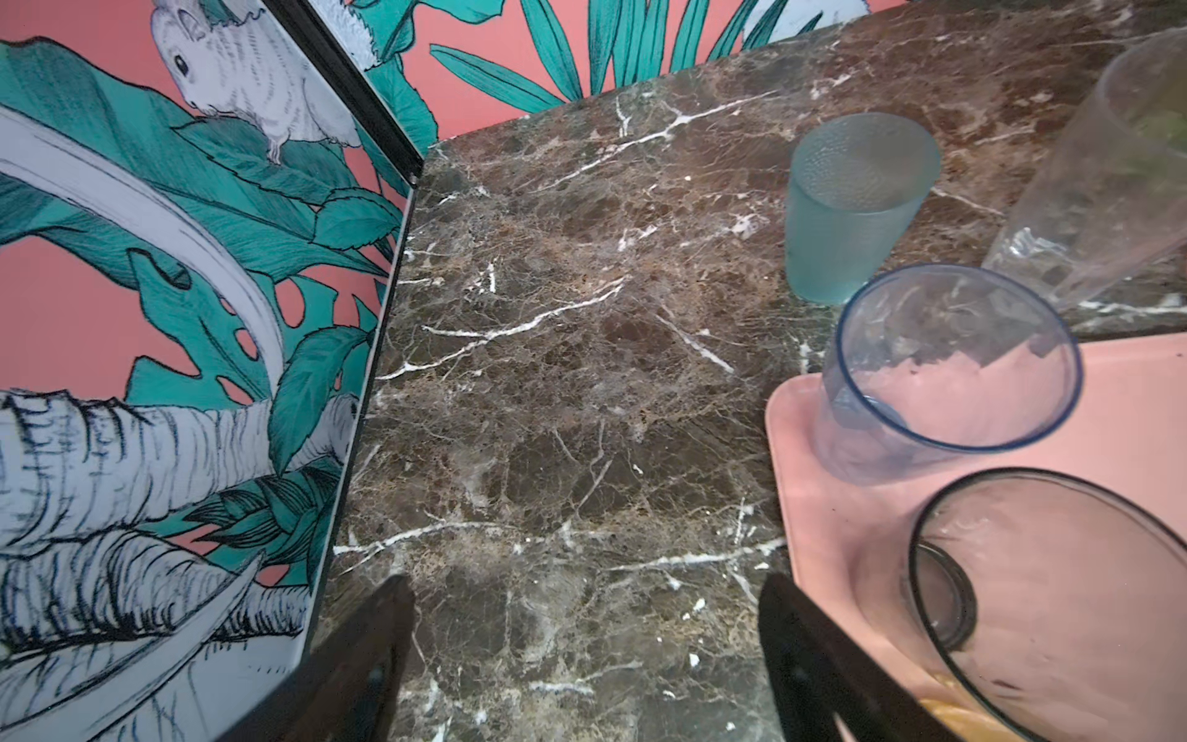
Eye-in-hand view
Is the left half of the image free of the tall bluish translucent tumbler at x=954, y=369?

yes

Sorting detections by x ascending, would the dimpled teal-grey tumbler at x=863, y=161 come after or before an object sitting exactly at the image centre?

after

